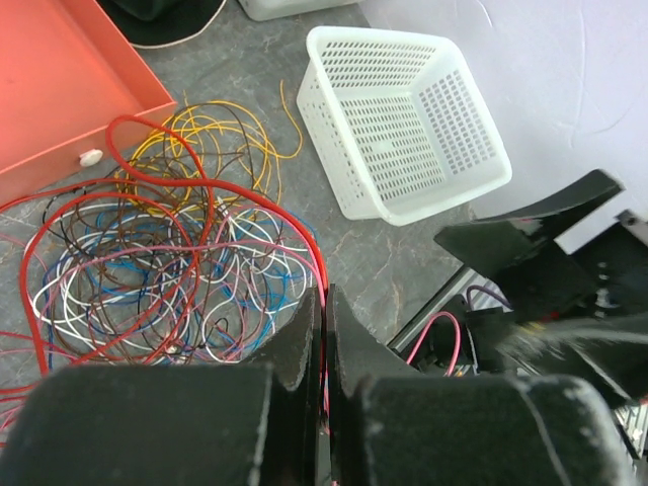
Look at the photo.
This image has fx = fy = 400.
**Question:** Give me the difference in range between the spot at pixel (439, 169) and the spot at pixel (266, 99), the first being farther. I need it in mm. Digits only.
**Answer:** 181

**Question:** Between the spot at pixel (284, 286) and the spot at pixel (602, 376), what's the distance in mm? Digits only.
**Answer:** 340

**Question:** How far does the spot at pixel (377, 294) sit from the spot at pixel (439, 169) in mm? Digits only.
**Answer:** 293

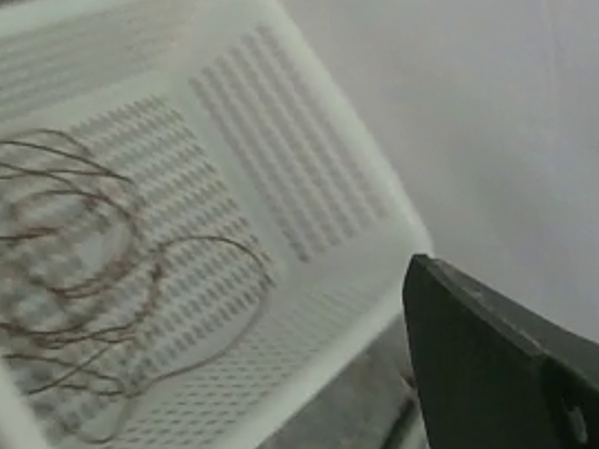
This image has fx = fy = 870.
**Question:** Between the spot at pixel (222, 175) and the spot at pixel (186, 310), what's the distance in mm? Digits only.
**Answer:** 123

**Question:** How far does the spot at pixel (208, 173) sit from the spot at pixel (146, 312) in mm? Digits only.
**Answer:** 137

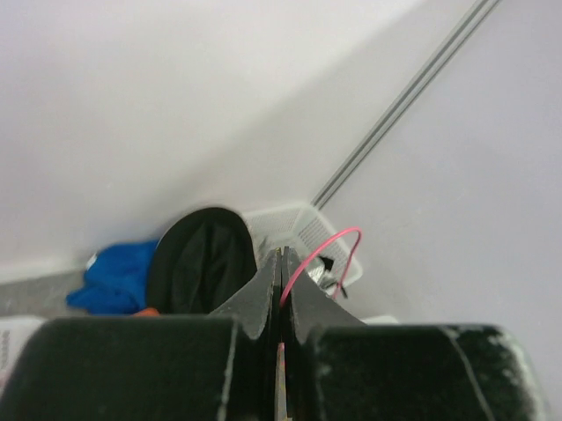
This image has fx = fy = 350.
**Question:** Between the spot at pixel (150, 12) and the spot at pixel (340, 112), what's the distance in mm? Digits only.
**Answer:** 444

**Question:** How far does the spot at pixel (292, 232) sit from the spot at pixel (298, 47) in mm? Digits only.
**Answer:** 581

